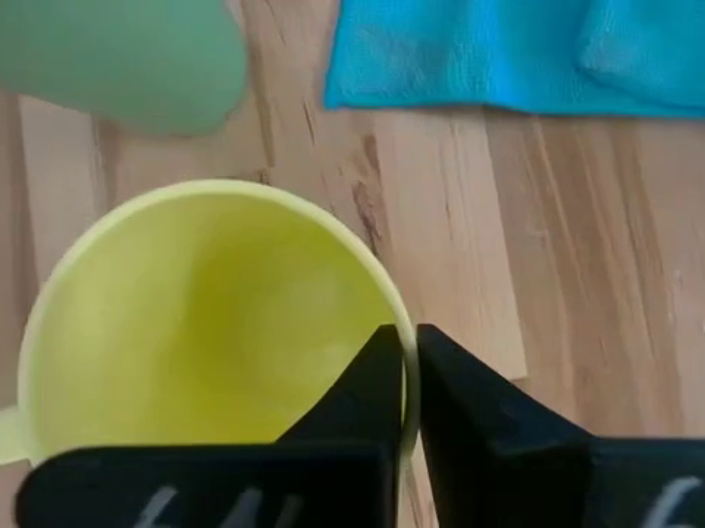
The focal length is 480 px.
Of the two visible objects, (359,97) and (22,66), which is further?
(359,97)

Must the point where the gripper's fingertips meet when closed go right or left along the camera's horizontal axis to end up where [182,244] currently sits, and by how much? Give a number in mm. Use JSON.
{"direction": "left", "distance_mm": 55}

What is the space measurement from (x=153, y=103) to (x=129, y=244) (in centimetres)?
8.6

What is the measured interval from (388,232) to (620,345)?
0.097 metres

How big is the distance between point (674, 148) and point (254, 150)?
0.544 ft

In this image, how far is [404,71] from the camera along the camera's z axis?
0.192 metres

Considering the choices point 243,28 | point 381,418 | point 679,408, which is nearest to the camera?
point 381,418

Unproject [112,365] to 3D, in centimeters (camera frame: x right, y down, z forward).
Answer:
(-5.8, 2.5, 11.6)

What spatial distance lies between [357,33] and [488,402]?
6.88 inches

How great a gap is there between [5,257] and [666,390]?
0.986 feet

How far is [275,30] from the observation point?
0.209 metres

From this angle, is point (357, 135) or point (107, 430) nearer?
point (107, 430)

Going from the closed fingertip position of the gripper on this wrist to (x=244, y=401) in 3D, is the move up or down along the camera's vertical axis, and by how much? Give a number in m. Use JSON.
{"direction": "down", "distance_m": 0.022}

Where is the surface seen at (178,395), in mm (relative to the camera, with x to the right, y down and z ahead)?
(-48, 36, 132)

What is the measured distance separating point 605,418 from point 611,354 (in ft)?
0.079

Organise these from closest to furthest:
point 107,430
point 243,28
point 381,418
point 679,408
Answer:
point 381,418, point 107,430, point 679,408, point 243,28

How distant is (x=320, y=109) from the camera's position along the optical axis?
0.203m

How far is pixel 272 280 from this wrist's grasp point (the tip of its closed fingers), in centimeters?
4.9

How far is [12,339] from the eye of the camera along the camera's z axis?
9.38 inches

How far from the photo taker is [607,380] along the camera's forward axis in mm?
172

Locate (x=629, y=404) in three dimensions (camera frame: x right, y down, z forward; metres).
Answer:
(0.102, 0.051, 0.170)

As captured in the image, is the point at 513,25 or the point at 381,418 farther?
the point at 513,25

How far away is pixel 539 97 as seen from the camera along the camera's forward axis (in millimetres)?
177

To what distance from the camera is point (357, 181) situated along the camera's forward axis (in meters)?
0.198

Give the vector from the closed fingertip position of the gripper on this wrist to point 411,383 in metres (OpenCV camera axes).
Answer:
(-0.002, 0.004, -0.019)

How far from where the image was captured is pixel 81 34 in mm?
123

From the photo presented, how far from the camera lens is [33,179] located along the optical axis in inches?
9.38
